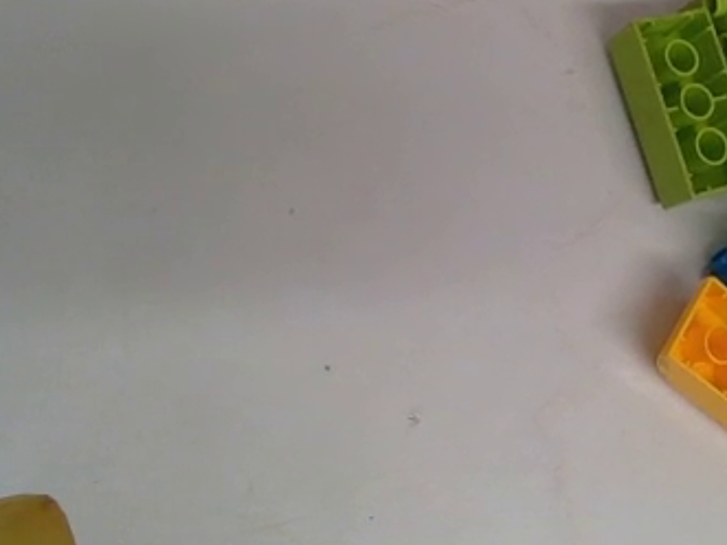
Along the viewing direction, how far away is the point at (414, 56)? [mm] Answer in JSON.
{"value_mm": 280}

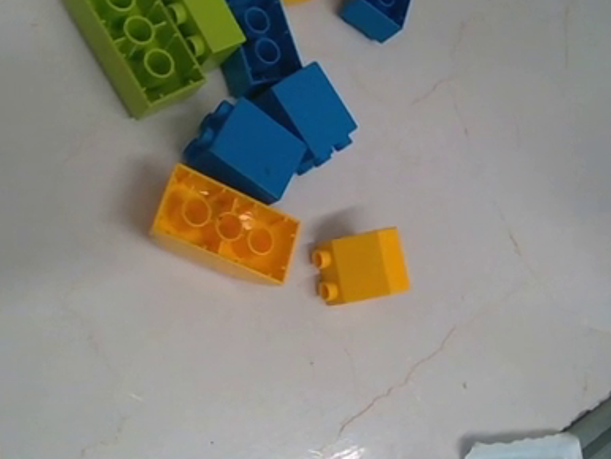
Along the viewing direction, how far away is the point at (16, 333)? [mm] Answer in JSON.
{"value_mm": 236}

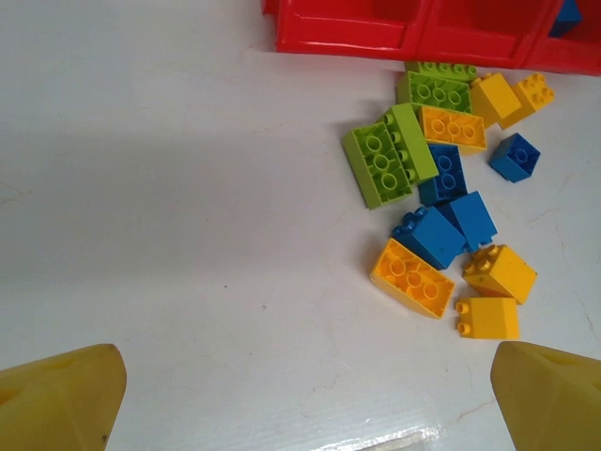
Along the viewing direction, how far away is the point at (346, 334)? [mm] Answer in JSON.
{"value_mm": 270}

